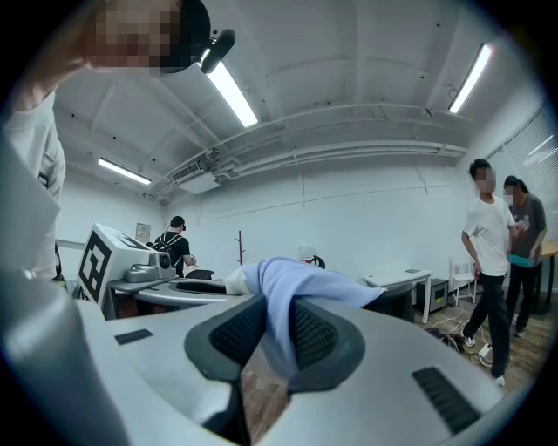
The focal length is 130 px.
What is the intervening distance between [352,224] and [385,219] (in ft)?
1.935

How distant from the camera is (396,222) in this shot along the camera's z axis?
1.760 metres

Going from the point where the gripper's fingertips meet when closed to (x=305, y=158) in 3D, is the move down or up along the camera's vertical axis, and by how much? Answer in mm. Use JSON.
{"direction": "up", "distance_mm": 1128}

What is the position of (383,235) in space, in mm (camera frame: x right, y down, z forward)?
(1668, 159, 1803)

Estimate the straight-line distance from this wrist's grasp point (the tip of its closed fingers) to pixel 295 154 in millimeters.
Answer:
2093

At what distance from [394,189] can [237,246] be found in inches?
121.22

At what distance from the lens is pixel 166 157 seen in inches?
85.72

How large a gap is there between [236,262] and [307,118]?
9.872 ft

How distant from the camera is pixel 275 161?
204.8cm

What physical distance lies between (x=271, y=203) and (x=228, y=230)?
103.5 cm

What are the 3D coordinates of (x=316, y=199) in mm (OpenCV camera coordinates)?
(644, -447, 2204)

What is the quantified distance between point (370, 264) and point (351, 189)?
50.39 inches

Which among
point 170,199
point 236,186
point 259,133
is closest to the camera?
point 259,133

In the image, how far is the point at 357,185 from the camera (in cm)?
204.9

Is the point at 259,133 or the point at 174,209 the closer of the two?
the point at 259,133

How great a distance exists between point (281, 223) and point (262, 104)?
6.775 ft

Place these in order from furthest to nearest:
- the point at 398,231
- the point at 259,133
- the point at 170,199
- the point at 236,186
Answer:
1. the point at 170,199
2. the point at 236,186
3. the point at 259,133
4. the point at 398,231

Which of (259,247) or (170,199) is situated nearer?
(259,247)

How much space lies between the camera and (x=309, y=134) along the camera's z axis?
2.262 metres

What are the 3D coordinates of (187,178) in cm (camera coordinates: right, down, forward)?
(-188.2, -98.0, 230.2)

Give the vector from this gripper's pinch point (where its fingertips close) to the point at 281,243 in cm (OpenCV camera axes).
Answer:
(3.4, 25.2, 214.0)

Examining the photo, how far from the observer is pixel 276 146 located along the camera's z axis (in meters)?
2.421

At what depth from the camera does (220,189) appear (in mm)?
2865

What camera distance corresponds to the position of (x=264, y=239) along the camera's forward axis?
233.8cm

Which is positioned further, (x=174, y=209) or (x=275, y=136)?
(x=174, y=209)

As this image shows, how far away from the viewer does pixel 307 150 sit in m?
1.787

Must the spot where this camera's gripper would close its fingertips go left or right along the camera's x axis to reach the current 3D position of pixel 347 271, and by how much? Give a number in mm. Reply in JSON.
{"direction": "right", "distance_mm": 1078}
